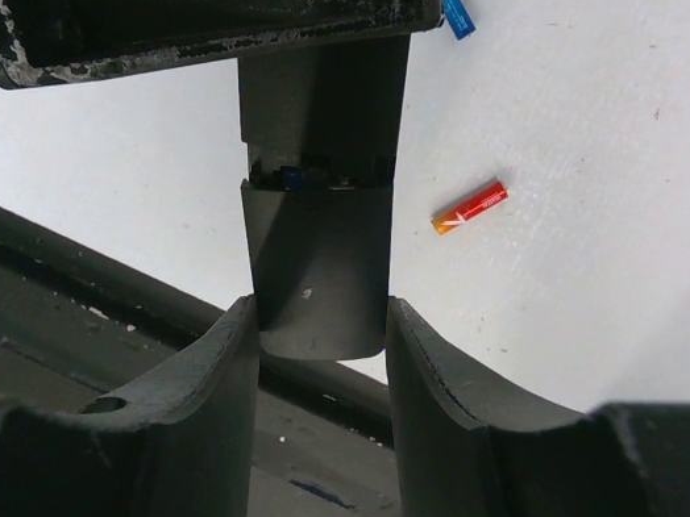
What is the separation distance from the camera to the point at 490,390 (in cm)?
8.3

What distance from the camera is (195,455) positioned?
7.0cm

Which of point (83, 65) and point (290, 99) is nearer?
point (83, 65)

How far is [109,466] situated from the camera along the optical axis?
1.89 inches

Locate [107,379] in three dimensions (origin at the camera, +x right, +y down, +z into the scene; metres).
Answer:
(-0.170, 0.087, 0.363)

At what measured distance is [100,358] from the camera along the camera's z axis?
35.8 cm

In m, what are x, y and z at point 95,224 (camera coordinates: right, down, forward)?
(-0.163, -0.022, 0.330)

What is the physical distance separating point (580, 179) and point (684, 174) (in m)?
0.051

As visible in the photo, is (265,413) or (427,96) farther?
(265,413)

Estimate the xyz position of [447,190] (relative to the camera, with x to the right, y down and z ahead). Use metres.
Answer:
(0.057, -0.038, 0.290)

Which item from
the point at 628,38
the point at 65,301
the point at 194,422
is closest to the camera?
the point at 194,422

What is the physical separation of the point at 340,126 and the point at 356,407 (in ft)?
0.878

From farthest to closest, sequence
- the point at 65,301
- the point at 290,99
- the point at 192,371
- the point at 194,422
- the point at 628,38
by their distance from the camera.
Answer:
1. the point at 65,301
2. the point at 628,38
3. the point at 290,99
4. the point at 192,371
5. the point at 194,422

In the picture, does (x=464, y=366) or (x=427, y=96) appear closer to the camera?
(x=464, y=366)

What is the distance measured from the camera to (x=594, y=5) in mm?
251

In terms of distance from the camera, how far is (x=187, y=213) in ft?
1.043

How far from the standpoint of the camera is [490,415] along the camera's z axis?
0.070m

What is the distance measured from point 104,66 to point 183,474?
7.6cm

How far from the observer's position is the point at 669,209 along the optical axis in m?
0.277

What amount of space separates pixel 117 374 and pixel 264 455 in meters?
0.119

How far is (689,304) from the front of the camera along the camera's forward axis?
0.957 feet

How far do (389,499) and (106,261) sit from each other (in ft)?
0.837

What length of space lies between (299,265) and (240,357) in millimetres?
38
